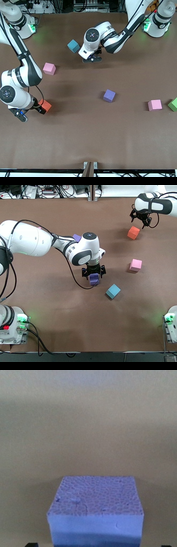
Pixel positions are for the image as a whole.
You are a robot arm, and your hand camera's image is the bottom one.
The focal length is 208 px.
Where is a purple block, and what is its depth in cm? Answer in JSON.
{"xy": [95, 529], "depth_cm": 13.1}
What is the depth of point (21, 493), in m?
0.184
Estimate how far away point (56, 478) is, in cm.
17.8
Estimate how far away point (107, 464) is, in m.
0.174
